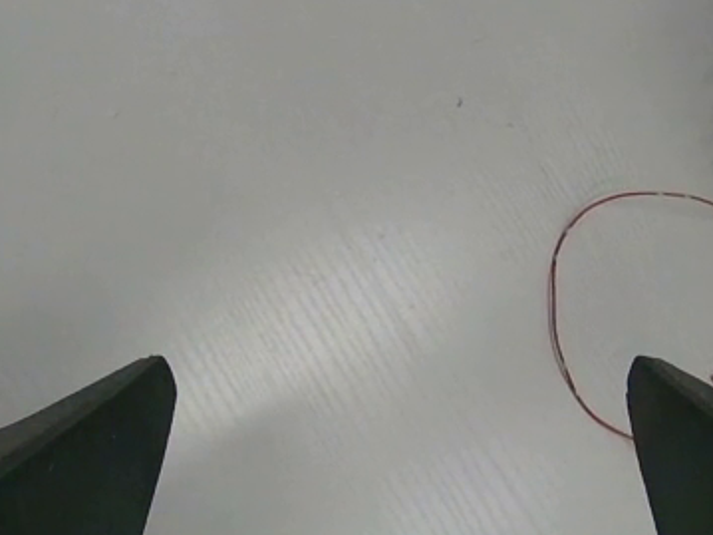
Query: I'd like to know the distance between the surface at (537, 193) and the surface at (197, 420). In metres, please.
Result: Roughly 0.188m.
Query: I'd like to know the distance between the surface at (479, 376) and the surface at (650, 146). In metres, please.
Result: Roughly 0.155m.
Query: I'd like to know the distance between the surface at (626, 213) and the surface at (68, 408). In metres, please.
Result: Roughly 0.321m.
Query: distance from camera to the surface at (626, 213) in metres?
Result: Around 0.380m.
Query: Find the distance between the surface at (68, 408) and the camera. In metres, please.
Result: Approximately 0.117m.
